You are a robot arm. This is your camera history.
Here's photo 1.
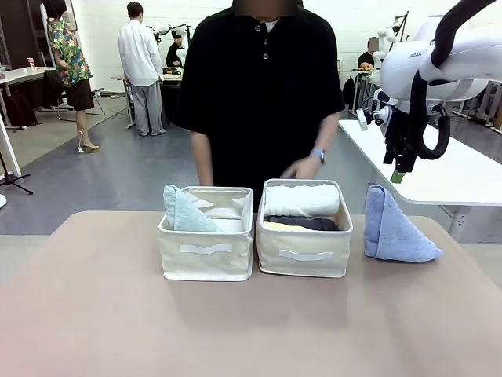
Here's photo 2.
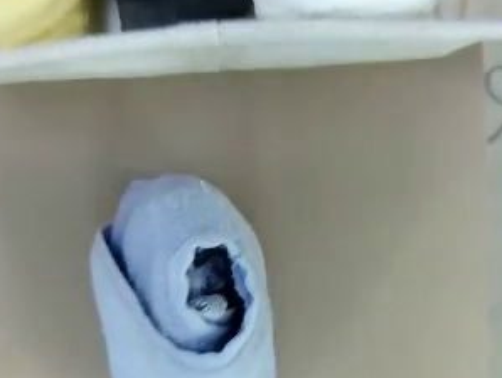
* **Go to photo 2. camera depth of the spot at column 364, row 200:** 14.3 in
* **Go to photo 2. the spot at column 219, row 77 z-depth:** 13.5 in
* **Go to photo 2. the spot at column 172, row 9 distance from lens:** 10.7 in
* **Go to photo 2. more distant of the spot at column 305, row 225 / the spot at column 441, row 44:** the spot at column 305, row 225
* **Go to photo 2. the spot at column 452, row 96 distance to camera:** 14.0 in
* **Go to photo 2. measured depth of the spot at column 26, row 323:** 14.2 in
